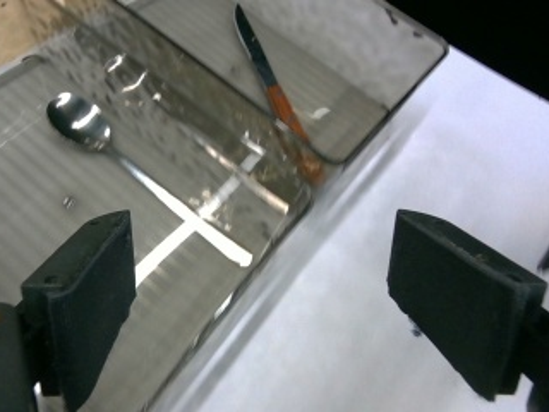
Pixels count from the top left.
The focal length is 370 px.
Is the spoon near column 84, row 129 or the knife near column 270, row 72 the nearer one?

The spoon.

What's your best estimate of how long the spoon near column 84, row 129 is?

2.0 in.

